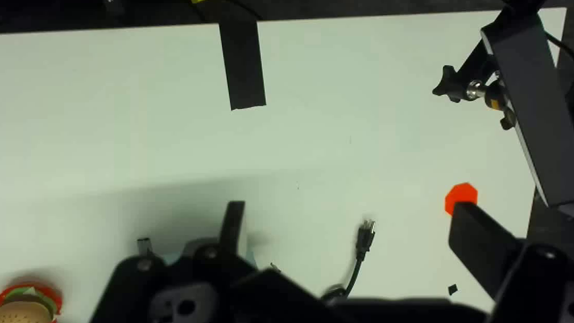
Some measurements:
> Now find how far the point at (227, 121) is from the point at (182, 191).
A. 119 millimetres
B. 223 millimetres
A
> From the camera's viewpoint, is the point at (115, 101) closer in than the point at (383, 108)?
A. No
B. Yes
B
> Would the point at (111, 320) be more than 60 millimetres from the camera in this shot?
A. Yes
B. No
A
> At what distance from the camera does the point at (182, 191) appear?
A. 1021 millimetres
B. 539 millimetres
B
> Tell me how far into the scene the point at (95, 243) sits, measured from the camera.
A. 523 millimetres
B. 302 millimetres
A
> Guess how far the point at (227, 121) is from the lens.
A. 909 millimetres
B. 530 millimetres
B
> How far from the point at (343, 149) is the point at (111, 320)?
A. 528 millimetres
B. 994 millimetres
A
